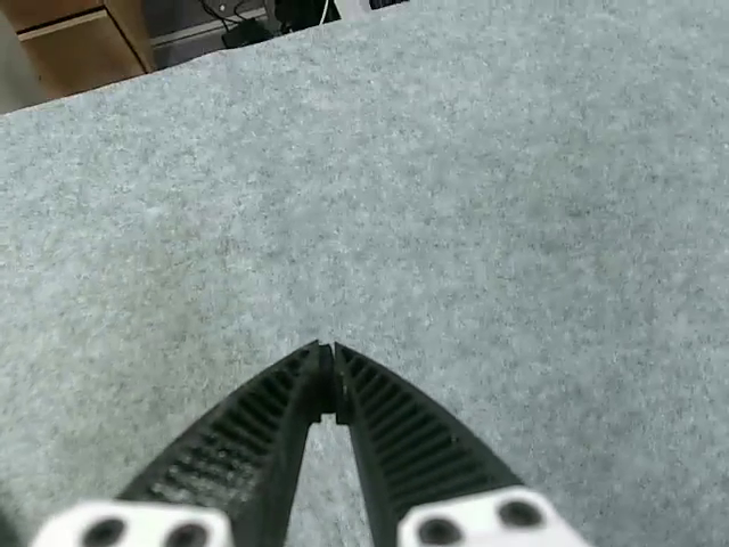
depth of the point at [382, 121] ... 344 mm.
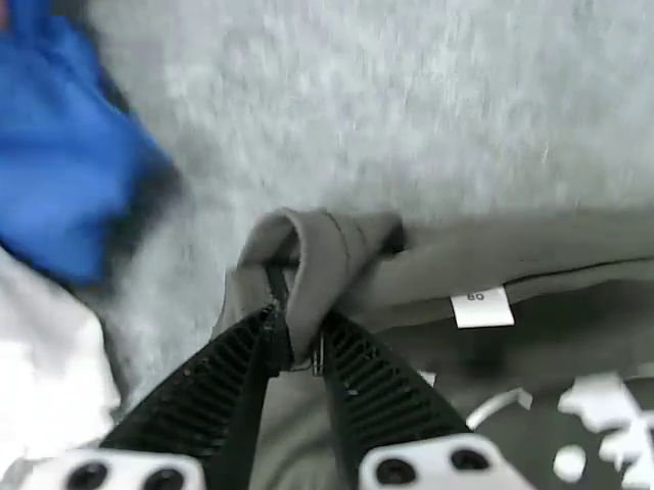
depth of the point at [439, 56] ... 188 mm.
